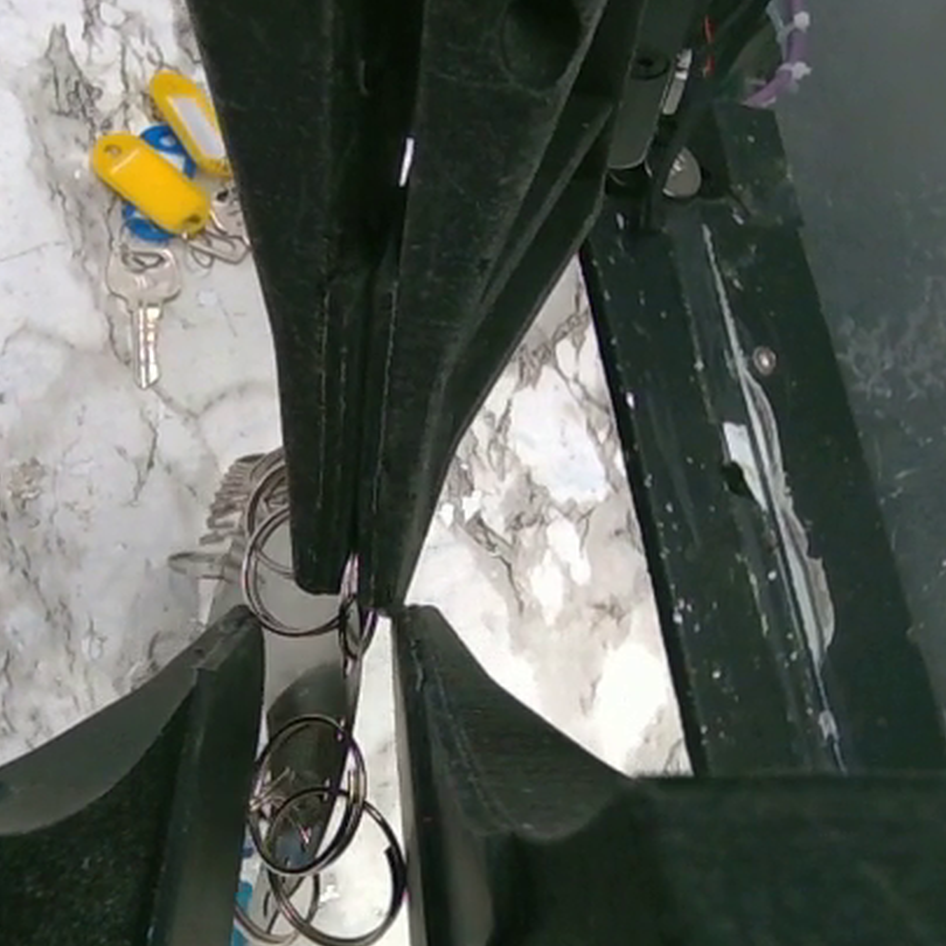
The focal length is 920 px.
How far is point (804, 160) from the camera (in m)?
0.459
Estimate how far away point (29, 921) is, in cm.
5.1
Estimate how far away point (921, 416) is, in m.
0.440
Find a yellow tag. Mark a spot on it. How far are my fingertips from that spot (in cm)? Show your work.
Where the fingertips would meet: pixel (328, 626), depth ≈ 14.9 cm
Yellow tag: pixel (122, 160), depth ≈ 32.8 cm
Forward = object depth − fingertip depth = 32.8 − 14.9 = 17.9 cm
Right of the fingertips ≈ -8.3 cm
Down from the fingertips ≈ -14.5 cm
Straight-line distance = √(forward² + right² + down²) = √(17.9² + (-8.3)² + (-14.5)²) = 24.5 cm
